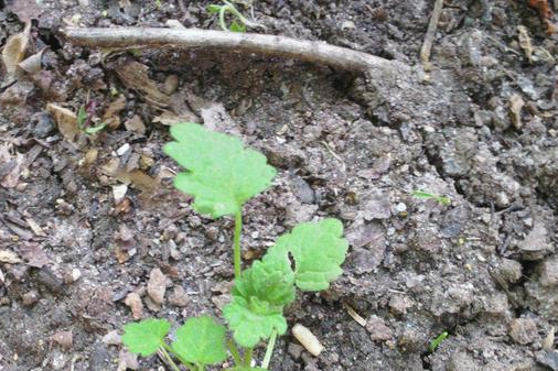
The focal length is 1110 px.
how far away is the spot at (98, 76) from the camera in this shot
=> 31.9 centimetres
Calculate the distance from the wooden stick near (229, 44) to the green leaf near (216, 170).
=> 7.2 centimetres
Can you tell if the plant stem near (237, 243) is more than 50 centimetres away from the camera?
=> No
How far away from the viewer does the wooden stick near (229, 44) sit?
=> 31.4 centimetres
